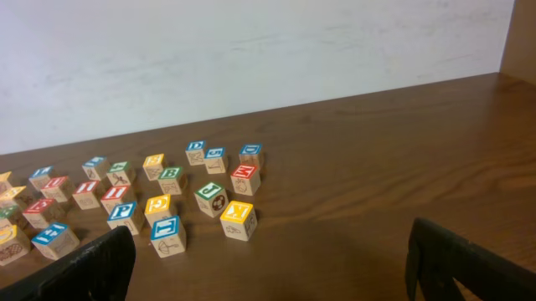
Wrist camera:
Q: If you packed items into a bag while scanning the picture left to right, would the block at pixel column 239, row 217 go in after the yellow-faced cube at pixel column 15, row 246?
A: yes
Q: If the image were rotated 90 degrees counterclockwise, would the block at pixel column 239, row 217 be below or above the yellow-faced cube at pixel column 15, row 246?
A: above
